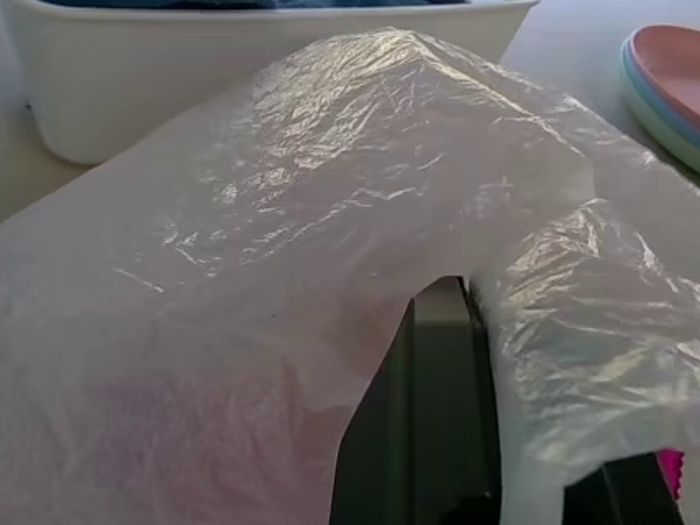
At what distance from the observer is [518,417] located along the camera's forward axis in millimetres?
65

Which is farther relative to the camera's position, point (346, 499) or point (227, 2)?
point (227, 2)

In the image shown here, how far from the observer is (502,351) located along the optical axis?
71 millimetres

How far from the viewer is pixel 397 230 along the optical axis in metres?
0.119

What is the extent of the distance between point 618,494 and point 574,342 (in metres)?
0.017

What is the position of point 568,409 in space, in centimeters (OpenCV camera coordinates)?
(2.2, 1.5, 6.4)

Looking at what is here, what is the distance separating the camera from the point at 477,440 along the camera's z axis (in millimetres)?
61

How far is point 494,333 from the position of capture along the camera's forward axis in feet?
0.242

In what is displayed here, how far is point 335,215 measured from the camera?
0.129 meters

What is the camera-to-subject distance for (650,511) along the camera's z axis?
5.8 centimetres

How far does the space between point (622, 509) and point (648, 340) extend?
0.068 ft

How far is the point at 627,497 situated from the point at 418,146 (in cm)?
8.3

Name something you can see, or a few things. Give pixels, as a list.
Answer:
- plastic bag (379,168)

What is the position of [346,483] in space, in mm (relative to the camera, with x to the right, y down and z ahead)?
(0, 22, 65)

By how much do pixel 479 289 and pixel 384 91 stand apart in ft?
0.241

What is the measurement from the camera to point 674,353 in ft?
0.229
